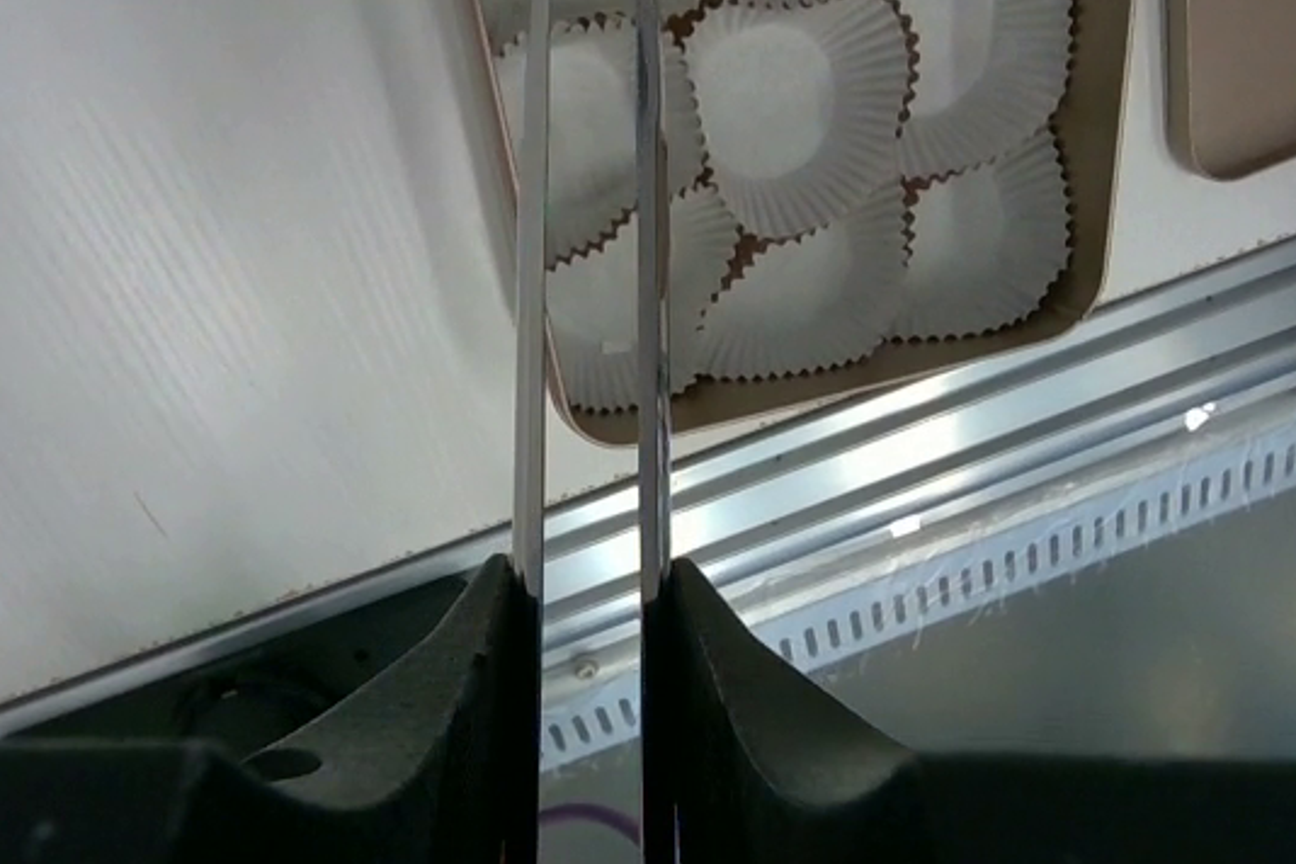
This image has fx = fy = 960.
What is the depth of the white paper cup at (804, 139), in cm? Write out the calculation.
Physical size ≈ 6.4 cm
Edge pixels: (794, 10), (811, 225)
Apparent size = √((811 - 794)² + (225 - 10)²) = 216 px
Depth = focal length · physical size / apparent size = 960 · 6.4 / 216 = 28.4 cm
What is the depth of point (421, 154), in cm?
30.1
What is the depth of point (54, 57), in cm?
26.8
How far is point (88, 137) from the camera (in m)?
0.279
